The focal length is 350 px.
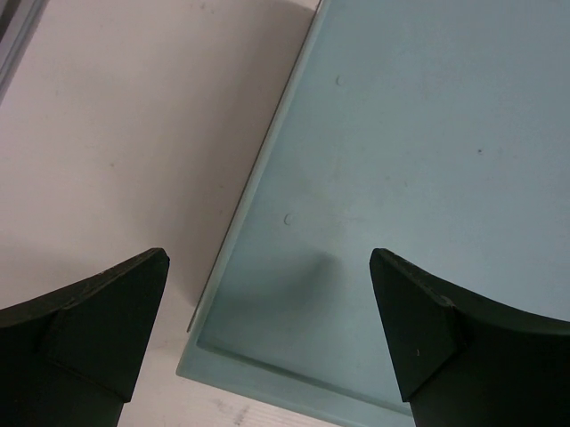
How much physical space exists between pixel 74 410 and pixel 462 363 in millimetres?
91

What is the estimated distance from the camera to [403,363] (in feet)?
0.366

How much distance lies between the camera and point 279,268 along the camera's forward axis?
16.9cm

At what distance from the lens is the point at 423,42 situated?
0.198 metres

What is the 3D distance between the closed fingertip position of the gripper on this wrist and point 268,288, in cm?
2.5

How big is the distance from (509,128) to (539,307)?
0.106 meters

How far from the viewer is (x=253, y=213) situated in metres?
0.168

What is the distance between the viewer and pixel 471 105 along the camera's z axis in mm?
201

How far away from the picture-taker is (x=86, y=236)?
0.301m

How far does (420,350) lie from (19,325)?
0.097m

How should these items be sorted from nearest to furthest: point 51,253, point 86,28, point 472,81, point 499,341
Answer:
point 499,341, point 472,81, point 51,253, point 86,28

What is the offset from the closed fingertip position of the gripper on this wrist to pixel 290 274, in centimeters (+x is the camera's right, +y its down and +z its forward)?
(0.7, 1.1, 2.0)

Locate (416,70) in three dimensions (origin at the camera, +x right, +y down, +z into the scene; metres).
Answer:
(0.073, -0.083, 0.195)

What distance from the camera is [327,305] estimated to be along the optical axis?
0.172m

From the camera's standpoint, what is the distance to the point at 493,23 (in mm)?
210

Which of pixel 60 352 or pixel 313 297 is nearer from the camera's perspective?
pixel 60 352

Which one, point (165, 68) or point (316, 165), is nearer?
point (316, 165)

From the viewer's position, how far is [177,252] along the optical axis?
0.314m

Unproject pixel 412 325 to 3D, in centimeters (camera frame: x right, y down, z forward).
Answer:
(3.8, 3.2, 10.4)

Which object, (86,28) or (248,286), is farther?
(86,28)

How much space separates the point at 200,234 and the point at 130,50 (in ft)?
0.607

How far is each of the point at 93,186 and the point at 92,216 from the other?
1.06 inches

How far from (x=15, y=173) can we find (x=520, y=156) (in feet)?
1.253

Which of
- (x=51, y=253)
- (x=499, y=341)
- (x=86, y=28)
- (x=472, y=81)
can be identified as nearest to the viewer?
(x=499, y=341)

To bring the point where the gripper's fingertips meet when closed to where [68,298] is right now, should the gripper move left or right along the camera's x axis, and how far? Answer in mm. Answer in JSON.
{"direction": "left", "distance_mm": 51}

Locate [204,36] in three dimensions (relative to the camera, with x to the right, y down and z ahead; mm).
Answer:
(-81, -179, 338)

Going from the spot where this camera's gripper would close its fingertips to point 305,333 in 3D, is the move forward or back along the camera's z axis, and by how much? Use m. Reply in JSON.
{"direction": "forward", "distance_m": 0.019}
